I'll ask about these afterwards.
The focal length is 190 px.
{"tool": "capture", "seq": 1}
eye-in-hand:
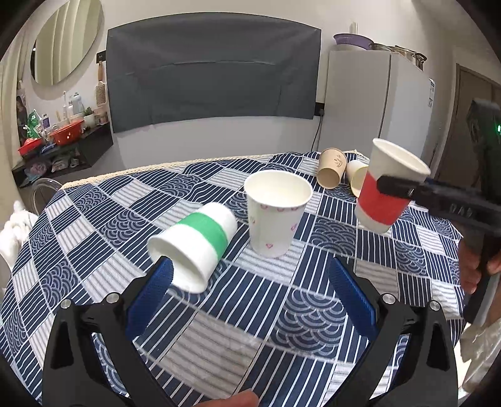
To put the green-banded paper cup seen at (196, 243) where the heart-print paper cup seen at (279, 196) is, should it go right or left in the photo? right
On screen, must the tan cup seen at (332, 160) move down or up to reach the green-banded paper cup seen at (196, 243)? down
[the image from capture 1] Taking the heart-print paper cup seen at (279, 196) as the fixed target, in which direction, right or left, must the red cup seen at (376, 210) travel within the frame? left
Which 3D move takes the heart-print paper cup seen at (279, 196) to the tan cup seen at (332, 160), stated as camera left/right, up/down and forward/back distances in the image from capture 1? right by 13.9 cm, up by 8.3 cm, forward by 14.0 cm
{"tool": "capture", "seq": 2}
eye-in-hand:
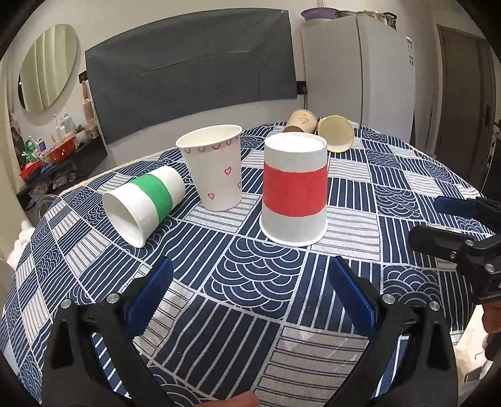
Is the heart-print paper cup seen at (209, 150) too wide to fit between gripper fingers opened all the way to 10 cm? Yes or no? no
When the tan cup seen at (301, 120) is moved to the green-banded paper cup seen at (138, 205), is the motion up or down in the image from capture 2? down
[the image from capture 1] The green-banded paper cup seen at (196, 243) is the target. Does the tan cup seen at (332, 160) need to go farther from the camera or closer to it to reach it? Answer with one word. closer
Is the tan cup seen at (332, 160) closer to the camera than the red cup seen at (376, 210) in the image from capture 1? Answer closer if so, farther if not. farther
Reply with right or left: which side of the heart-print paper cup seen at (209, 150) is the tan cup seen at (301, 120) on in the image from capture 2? right
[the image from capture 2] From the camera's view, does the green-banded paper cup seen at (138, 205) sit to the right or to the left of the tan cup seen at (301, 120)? left
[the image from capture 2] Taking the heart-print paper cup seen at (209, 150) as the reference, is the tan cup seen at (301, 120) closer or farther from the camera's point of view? farther
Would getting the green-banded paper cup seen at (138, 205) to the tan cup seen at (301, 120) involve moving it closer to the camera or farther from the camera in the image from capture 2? farther
